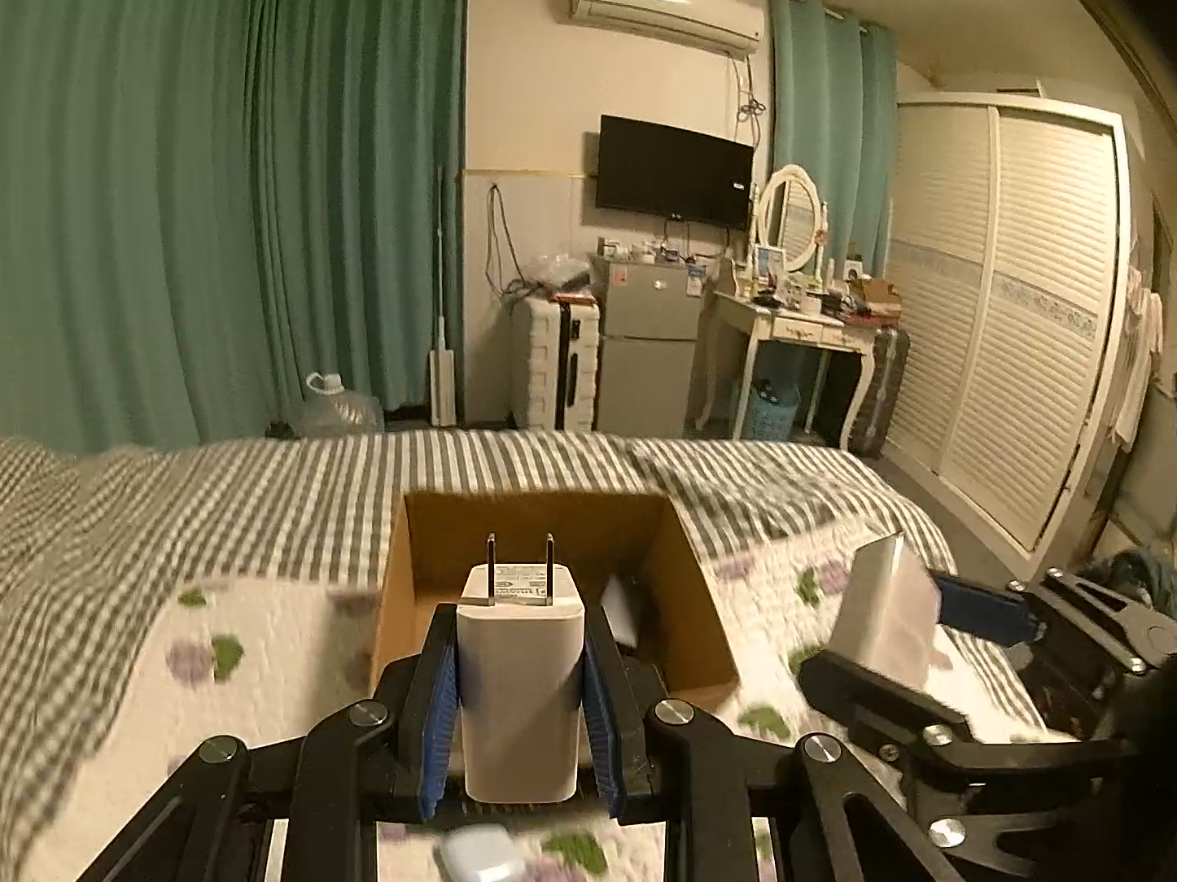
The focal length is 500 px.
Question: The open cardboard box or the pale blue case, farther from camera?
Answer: open cardboard box

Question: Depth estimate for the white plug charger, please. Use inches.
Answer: 4.0

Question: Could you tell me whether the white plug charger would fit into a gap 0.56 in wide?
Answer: No

